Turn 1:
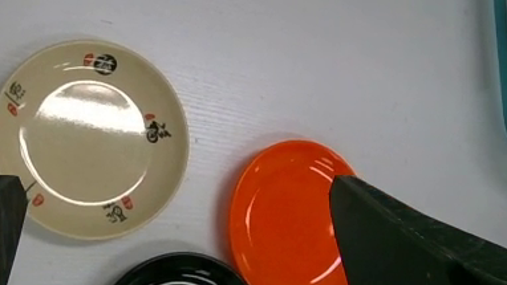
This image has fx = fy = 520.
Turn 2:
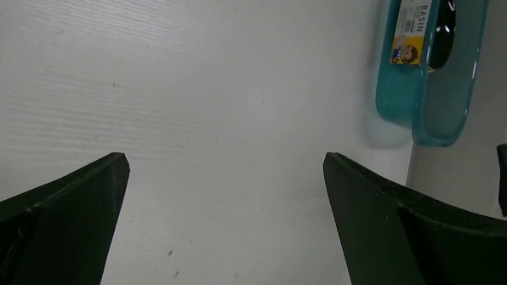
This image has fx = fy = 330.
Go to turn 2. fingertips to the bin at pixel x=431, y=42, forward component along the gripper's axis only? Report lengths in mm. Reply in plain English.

The along-axis distance from the fingertips to the bin at pixel x=431, y=42 works out to 299 millimeters.

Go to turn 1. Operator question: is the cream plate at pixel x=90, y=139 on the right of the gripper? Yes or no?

No

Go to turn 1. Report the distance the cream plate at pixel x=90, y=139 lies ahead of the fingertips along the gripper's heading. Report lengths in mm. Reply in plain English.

In the gripper's forward direction, the gap from the tips to the cream plate at pixel x=90, y=139 measures 163 millimeters.

